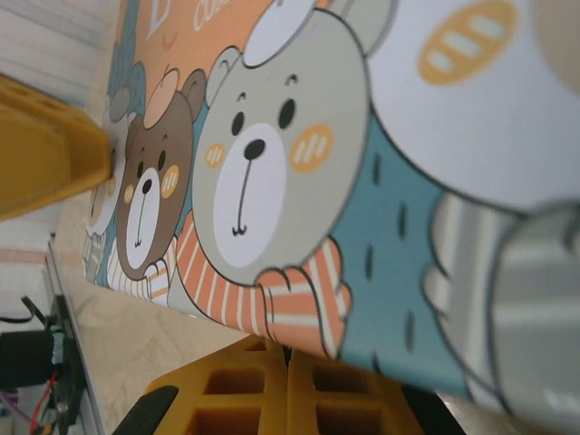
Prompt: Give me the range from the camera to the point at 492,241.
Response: ~3.1 centimetres.

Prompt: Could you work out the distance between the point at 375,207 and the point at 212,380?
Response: ~5.0 centimetres.

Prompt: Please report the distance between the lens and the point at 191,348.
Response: ~20.6 centimetres.

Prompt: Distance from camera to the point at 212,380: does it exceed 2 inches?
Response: Yes.

